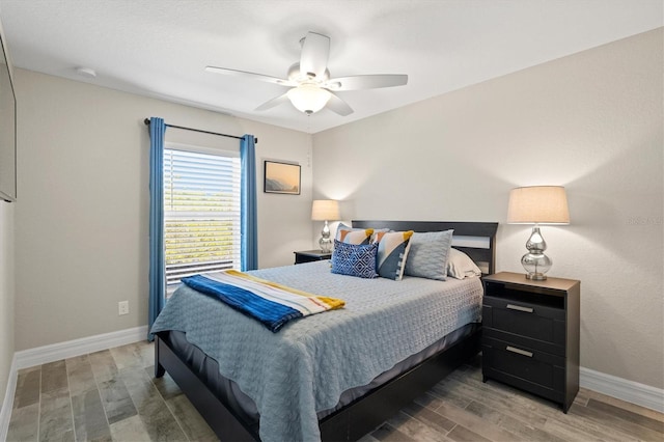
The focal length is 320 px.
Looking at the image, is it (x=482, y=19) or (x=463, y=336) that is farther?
(x=463, y=336)

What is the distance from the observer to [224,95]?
11.0 feet

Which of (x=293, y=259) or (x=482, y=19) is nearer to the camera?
(x=482, y=19)

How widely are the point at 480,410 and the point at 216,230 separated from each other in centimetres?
318

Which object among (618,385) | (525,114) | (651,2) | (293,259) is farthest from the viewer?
(293,259)

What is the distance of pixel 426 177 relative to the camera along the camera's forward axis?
345cm

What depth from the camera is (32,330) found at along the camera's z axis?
2.76 metres

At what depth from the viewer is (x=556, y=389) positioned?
2127 millimetres

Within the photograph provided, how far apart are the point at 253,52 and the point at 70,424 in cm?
275

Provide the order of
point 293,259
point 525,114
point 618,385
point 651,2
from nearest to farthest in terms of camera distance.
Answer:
point 651,2
point 618,385
point 525,114
point 293,259

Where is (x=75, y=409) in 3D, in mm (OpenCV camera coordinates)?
(-1672, 1226, 2105)

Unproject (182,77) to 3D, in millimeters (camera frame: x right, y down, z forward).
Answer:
(-1352, -1296, 2916)

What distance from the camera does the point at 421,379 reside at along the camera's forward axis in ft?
6.86

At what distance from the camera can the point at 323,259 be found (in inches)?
156

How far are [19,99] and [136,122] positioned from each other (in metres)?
0.86

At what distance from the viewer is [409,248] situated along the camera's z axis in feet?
9.29

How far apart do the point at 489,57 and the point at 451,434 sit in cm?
266

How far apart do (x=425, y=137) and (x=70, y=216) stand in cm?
352

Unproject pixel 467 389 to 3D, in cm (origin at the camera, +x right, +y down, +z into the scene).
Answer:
(99, 124, 237)

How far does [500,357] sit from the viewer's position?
7.88 ft

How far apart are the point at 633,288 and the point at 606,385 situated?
0.73 meters

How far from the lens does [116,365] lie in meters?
2.72
